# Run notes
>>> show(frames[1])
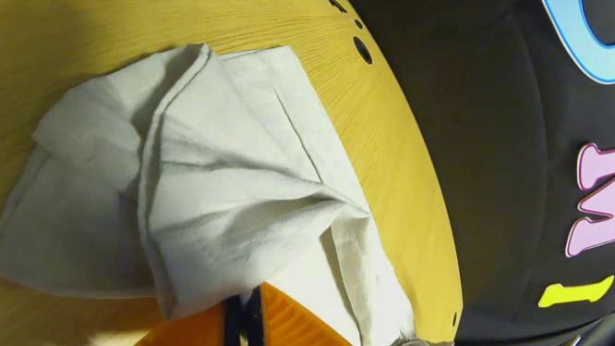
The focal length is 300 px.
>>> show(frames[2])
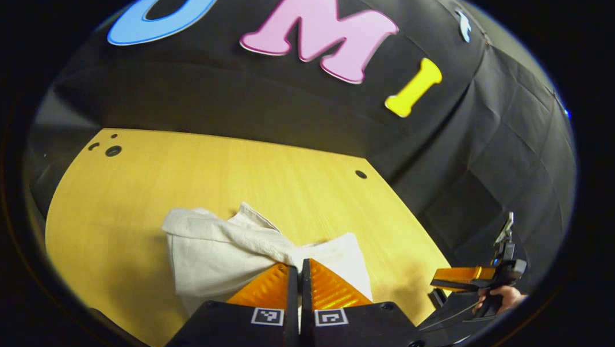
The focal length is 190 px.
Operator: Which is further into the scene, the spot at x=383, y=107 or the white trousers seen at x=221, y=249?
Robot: spot at x=383, y=107
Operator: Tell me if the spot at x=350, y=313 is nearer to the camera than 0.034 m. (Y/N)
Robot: N
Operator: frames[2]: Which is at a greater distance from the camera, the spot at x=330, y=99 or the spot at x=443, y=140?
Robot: spot at x=443, y=140
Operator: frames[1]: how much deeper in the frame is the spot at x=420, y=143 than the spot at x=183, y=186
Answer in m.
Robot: 0.439
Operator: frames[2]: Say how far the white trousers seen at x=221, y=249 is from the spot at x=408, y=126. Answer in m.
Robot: 0.768
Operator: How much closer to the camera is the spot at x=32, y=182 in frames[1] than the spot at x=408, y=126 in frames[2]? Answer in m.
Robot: 0.573
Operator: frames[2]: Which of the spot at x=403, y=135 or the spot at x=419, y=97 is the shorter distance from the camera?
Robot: spot at x=419, y=97
